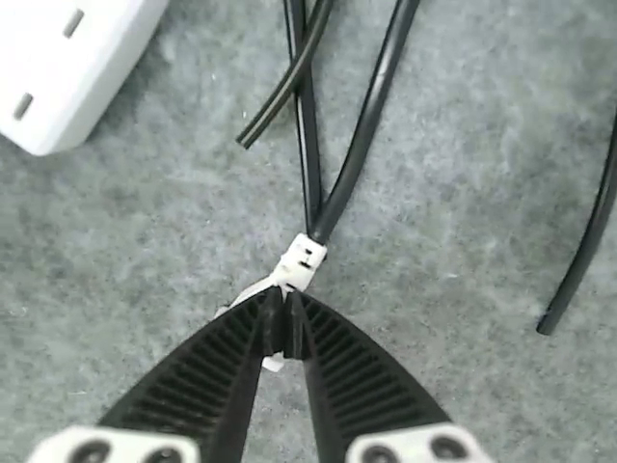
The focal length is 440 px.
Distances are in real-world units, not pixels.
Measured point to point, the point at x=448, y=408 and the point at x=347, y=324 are 6.4 centimeters apart.
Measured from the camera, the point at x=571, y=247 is 13.6 centimeters away.
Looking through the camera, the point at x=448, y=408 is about 14.8 centimeters away.
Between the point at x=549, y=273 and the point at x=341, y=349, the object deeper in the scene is the point at x=549, y=273.
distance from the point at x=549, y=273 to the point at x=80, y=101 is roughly 14.3 centimeters
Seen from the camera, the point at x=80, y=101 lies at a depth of 10.9 centimeters.
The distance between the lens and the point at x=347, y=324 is 11.2 centimeters.
